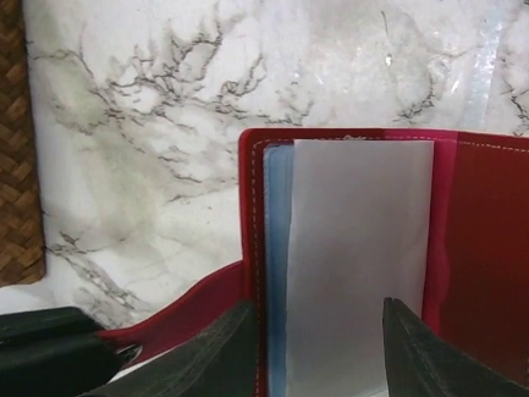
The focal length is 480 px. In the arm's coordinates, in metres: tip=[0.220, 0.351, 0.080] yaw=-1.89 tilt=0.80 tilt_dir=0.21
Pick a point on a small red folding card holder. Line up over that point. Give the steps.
Small red folding card holder: at (499, 246)
Where the gripper would land: (333, 302)
Offset right in the image ≈ 0.049 m
Offset up in the image ≈ 0.019 m
Image right, in the arm's axes = (cos(yaw), sin(yaw)) = (cos(-1.89), sin(-1.89)) = (-0.314, -0.949)
Image up, in the arm's axes = (-sin(yaw), cos(yaw)) = (0.949, -0.314)
Move = offset right * image right + offset up * image up = 0.049 * (-0.314, -0.949) + 0.019 * (0.949, -0.314) = (0.003, -0.052) m
Target = tip + move = (0.220, 0.351) + (0.003, -0.052) = (0.223, 0.299) m
Distance to move = sqrt(0.003^2 + (-0.052)^2) = 0.052 m
Lined up to begin with (within 0.02 m)? 0.052 >= 0.02, so no
